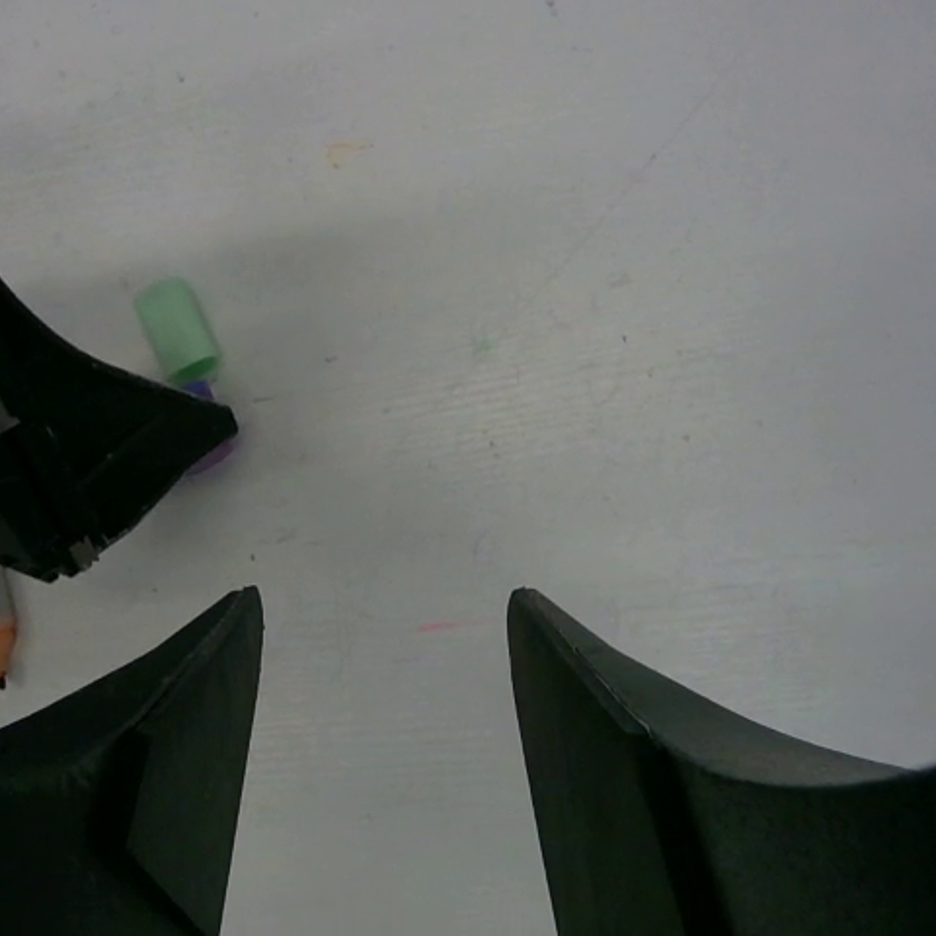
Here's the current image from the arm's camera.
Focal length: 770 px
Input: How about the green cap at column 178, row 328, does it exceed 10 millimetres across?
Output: Yep
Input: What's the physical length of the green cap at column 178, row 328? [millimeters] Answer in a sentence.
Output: The estimate for the length of the green cap at column 178, row 328 is 43 millimetres.
